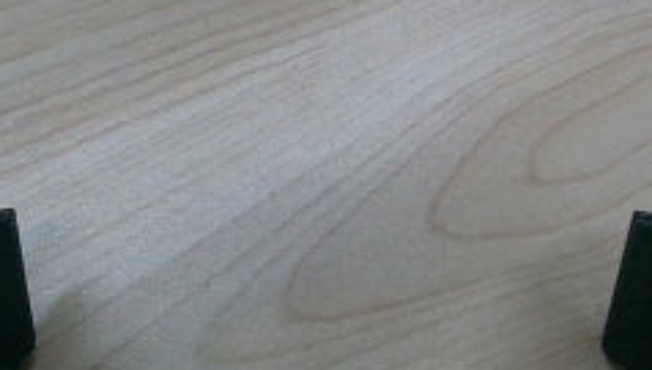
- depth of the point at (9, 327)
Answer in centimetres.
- Estimated at 9.0 centimetres.
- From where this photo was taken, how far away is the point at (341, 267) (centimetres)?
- Around 14.7 centimetres.
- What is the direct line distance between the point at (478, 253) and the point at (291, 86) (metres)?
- 0.068 metres
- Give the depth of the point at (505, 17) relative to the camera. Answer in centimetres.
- Its depth is about 19.1 centimetres.
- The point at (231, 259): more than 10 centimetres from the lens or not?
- yep
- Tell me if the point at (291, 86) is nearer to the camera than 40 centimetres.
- yep
